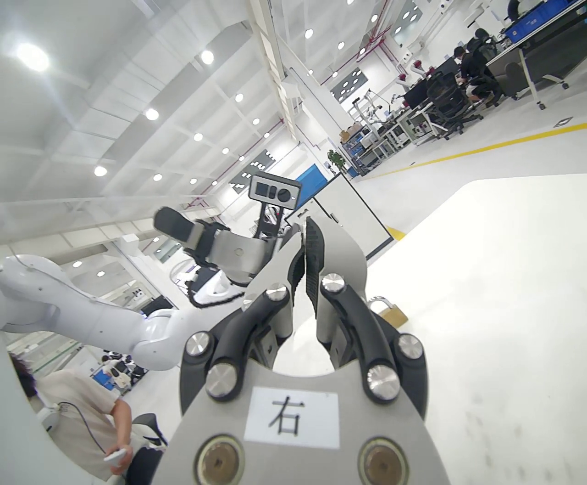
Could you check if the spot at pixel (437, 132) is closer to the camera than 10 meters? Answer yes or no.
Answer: yes
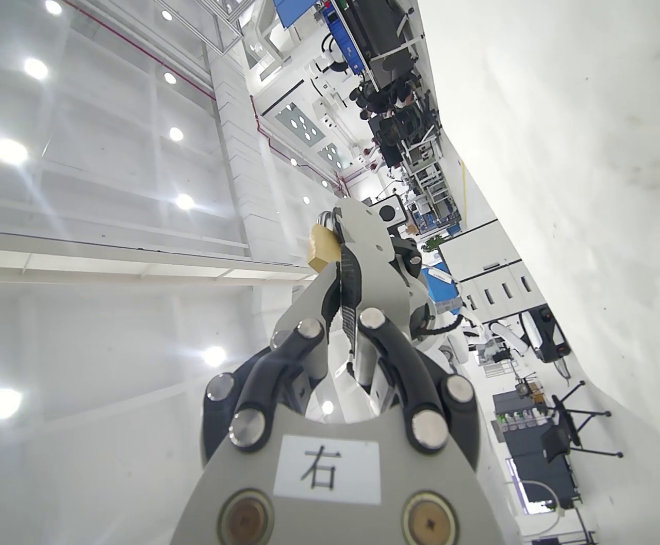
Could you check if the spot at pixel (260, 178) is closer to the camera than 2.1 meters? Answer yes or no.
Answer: no
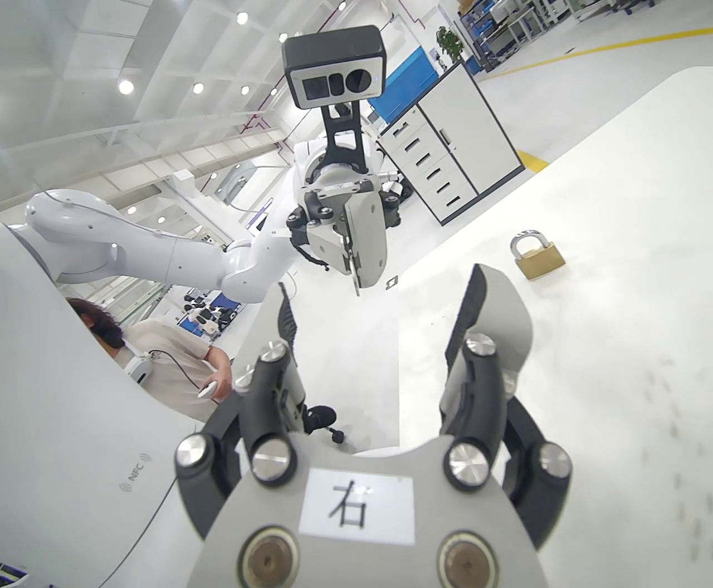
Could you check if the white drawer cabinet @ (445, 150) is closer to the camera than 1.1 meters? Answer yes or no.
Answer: no
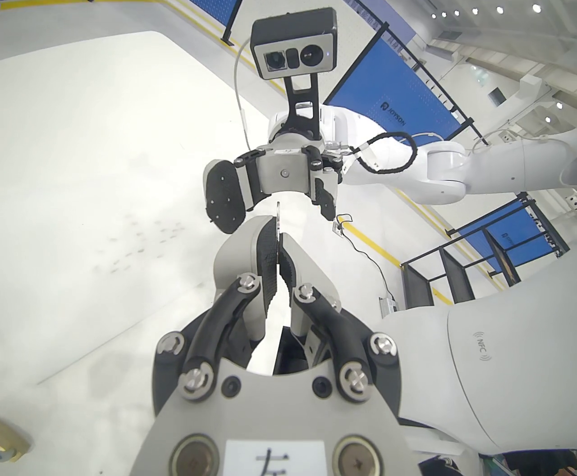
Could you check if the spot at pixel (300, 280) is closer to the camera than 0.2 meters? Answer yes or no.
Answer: yes
